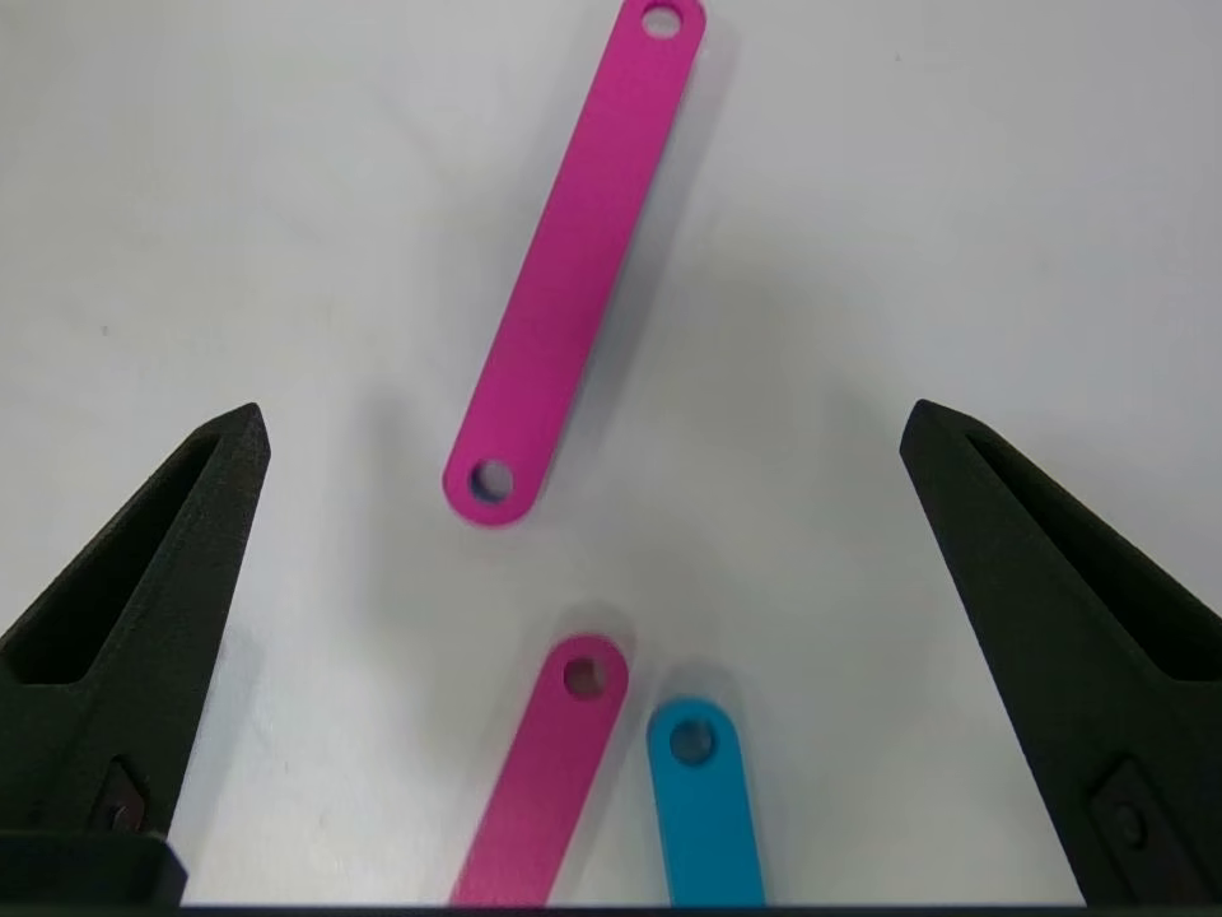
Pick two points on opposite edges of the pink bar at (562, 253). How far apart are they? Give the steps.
True span: about 2.0 cm
Edges: (531, 242), (618, 273)
Apparent span = sqrt((618 - 531)^2 + (273 - 242)^2) = 92 px
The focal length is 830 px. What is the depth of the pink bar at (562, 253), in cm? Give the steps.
Distance from the camera = focal length * true span / apparent span = 830 * 2.0 / 92 = 18.0 cm
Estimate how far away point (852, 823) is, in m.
0.169
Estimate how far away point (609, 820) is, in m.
0.170
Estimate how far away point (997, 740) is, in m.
0.172
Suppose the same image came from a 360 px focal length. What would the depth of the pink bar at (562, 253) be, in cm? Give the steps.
Distance from the camera = focal length * true span / apparent span = 360 * 2.0 / 92 = 7.8 cm
